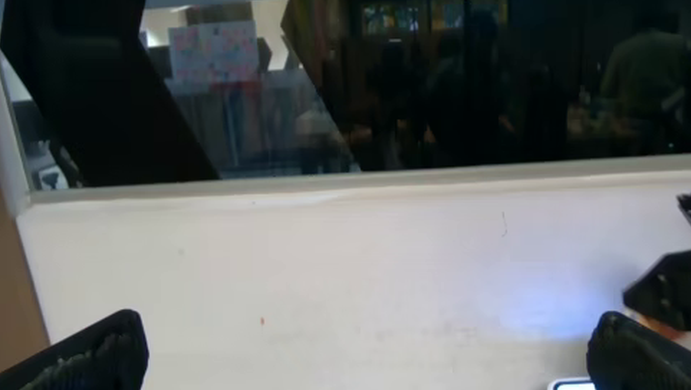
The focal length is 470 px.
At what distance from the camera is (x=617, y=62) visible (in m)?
0.597

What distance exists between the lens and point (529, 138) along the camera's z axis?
64.0 cm

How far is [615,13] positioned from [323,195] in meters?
0.452

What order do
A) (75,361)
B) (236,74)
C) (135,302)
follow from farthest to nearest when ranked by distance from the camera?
1. (135,302)
2. (236,74)
3. (75,361)

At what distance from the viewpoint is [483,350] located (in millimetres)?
692

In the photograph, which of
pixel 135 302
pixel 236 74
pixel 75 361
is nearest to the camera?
pixel 75 361

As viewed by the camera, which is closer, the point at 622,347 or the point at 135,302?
the point at 622,347

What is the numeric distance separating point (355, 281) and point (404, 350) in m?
0.133

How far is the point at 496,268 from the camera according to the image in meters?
0.651

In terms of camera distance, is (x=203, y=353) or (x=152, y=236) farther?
(x=203, y=353)

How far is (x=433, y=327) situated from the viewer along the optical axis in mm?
688

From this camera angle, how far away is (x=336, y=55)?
0.632m

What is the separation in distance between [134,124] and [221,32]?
191 millimetres

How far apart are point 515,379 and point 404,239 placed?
280 millimetres

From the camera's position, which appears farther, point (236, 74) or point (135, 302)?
point (135, 302)

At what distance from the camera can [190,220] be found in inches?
26.44

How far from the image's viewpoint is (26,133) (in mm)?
707

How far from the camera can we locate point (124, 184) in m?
0.719

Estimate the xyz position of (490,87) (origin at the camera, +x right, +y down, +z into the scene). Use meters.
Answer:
(0.199, -0.147, 0.624)

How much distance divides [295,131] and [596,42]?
42.6cm

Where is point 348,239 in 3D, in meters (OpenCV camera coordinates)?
(0.005, 0.062, 0.658)

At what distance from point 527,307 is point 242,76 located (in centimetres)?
52.1

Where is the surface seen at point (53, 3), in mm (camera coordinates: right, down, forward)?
(-405, -265, 646)
